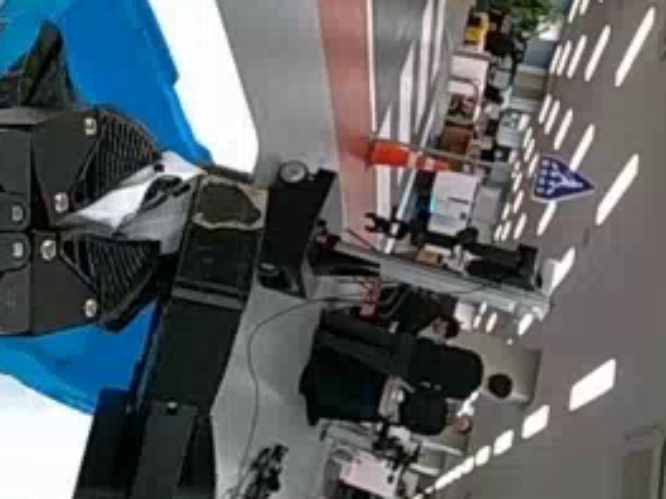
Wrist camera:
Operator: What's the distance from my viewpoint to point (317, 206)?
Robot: approximately 2.81m
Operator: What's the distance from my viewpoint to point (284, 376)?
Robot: approximately 4.44m
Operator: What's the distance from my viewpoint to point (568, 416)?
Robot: approximately 5.41m
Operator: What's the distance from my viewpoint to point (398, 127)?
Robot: approximately 6.35m
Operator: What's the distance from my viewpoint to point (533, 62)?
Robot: approximately 9.91m
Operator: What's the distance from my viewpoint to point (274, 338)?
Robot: approximately 3.89m
